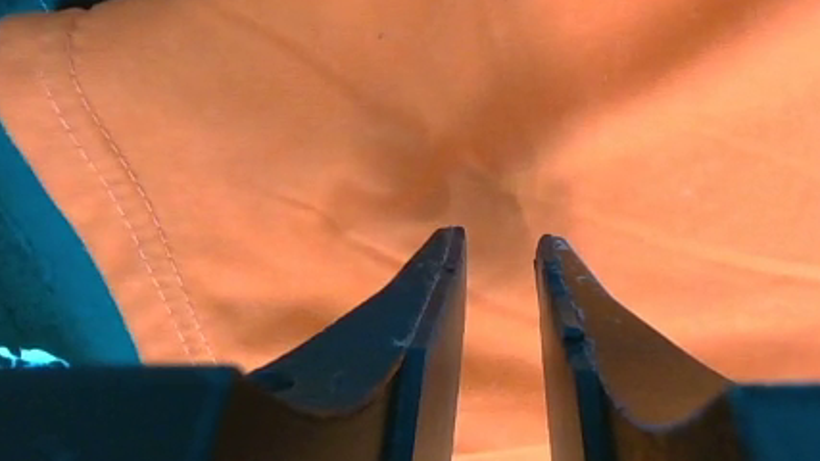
Horizontally speaking, is the orange cloth at column 803, row 81 right of the tool tip? Reply YES or NO.
Answer: YES
distance from camera to the orange cloth at column 803, row 81? Use millimeters. Digits only.
Answer: 143
